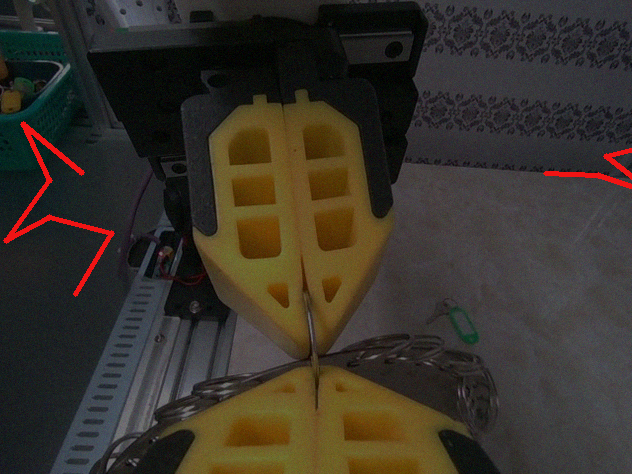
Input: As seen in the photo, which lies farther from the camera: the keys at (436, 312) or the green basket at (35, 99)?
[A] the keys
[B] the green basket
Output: [B]
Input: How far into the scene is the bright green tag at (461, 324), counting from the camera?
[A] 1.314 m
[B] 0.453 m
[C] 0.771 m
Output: [B]
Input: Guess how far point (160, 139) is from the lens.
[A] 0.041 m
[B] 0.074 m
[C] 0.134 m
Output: [C]
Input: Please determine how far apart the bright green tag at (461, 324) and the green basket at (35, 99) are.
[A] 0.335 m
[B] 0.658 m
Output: [B]
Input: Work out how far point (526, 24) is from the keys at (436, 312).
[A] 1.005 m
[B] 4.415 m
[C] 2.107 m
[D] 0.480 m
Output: [D]
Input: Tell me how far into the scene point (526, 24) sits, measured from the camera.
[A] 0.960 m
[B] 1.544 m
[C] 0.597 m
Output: [C]
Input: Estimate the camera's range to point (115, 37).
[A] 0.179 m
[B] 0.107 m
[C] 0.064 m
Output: [B]
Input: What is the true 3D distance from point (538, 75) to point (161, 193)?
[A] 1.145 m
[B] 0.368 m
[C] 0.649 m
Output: [C]
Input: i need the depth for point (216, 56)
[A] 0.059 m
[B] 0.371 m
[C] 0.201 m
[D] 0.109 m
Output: [D]
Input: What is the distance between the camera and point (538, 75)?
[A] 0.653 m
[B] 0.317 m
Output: [A]
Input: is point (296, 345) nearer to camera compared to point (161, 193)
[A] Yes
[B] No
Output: [A]
